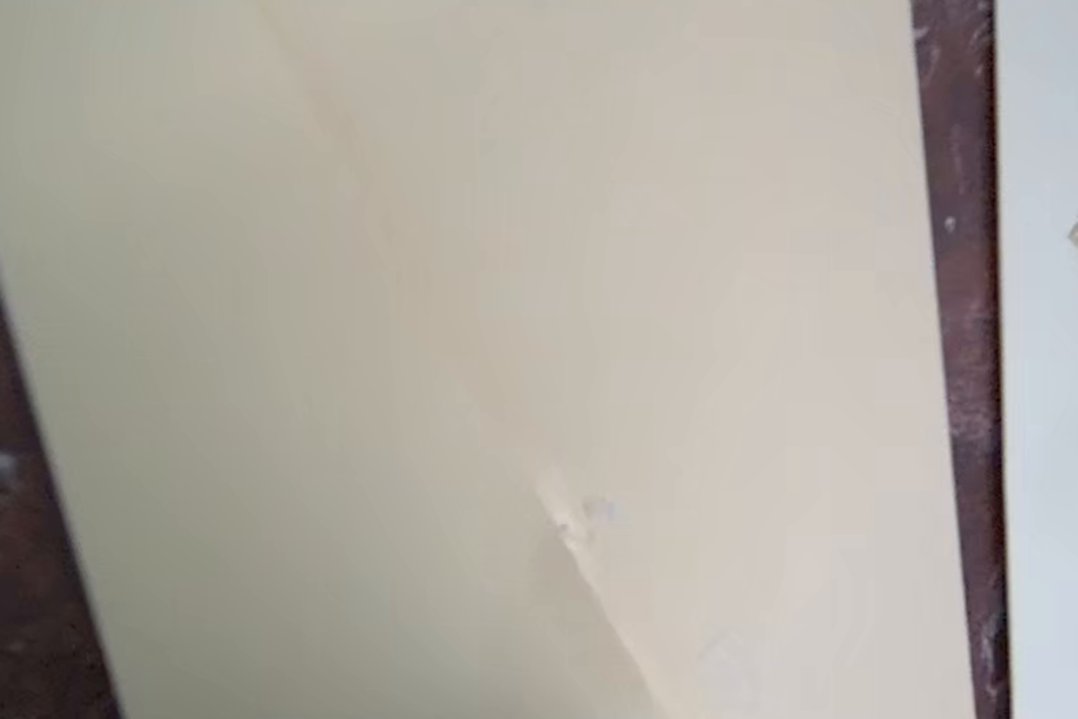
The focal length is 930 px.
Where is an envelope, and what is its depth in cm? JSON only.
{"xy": [422, 29], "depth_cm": 9.4}
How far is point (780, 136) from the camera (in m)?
0.116
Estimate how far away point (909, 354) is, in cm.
12.9
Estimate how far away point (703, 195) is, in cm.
11.1
